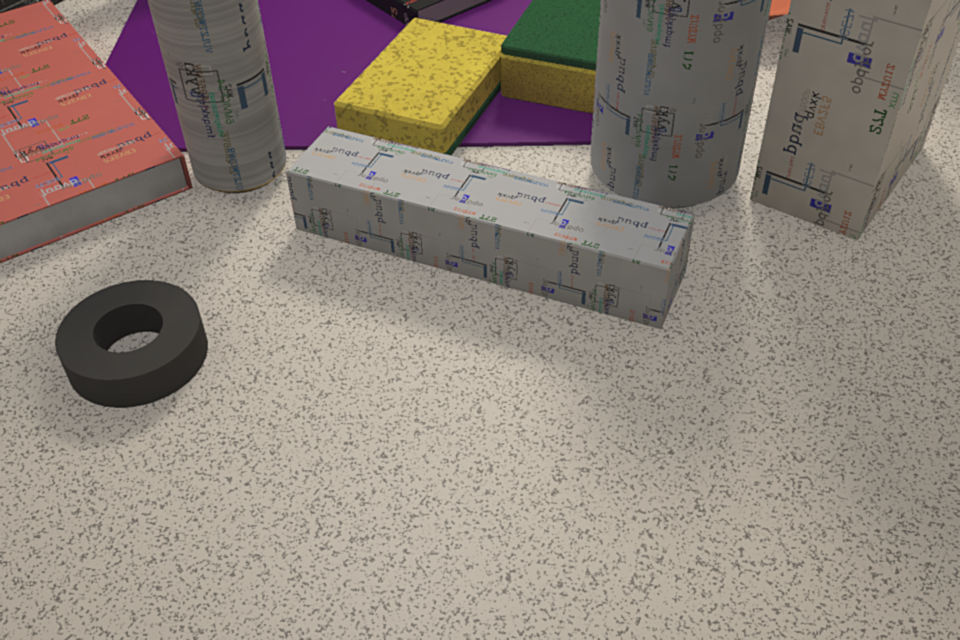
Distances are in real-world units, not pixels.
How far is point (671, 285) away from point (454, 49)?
234 mm

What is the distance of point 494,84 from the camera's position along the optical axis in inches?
24.93

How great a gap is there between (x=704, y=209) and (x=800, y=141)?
63mm

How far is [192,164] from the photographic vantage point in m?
0.57

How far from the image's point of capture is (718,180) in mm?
548

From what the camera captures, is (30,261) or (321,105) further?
(321,105)

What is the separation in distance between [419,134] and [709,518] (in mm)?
278

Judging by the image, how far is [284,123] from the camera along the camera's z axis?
2.056 feet

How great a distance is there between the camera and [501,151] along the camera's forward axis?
60.6 cm

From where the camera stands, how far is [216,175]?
0.56 m

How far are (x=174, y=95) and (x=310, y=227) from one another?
9.8cm

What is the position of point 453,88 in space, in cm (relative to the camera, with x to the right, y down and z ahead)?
(-1.5, -13.5, 60.2)

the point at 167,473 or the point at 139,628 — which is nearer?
the point at 139,628

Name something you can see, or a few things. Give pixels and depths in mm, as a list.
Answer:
- sponge (425,87): 604 mm
- box (494,224): 497 mm

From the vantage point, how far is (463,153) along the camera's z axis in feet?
1.99

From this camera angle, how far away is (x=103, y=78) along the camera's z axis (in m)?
0.63

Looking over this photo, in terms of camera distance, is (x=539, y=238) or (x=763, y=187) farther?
(x=763, y=187)

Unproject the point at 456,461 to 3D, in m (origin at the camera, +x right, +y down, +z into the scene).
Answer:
(-0.010, 0.061, 0.444)
